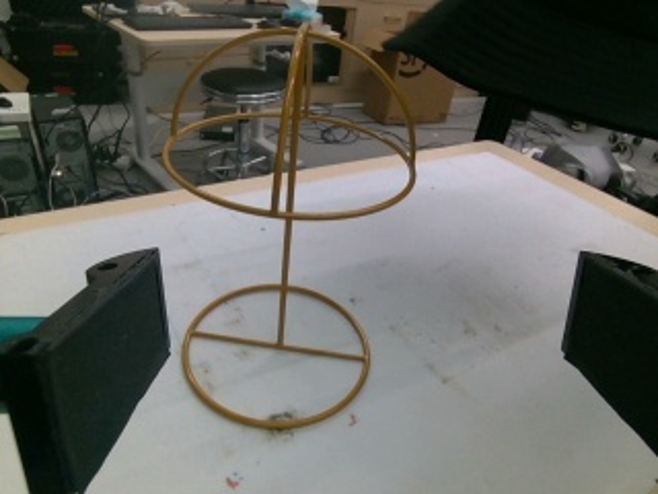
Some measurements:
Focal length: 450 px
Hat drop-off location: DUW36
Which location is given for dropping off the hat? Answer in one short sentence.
The hat should go to DUW36.
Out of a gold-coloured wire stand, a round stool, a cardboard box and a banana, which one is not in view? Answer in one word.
Banana
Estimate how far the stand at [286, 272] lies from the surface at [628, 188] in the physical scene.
87.1 inches
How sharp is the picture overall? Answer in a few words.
Somewhat soft and grainy
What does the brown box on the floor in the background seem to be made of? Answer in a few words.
Cardboard
